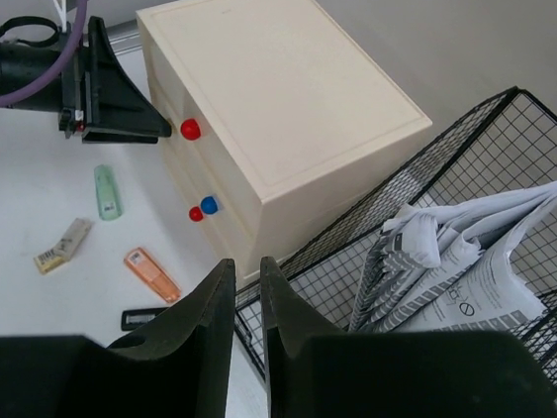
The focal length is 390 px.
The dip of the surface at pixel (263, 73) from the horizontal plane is 1°.
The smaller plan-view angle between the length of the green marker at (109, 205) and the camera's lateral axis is 69°.
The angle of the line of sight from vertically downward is 31°.
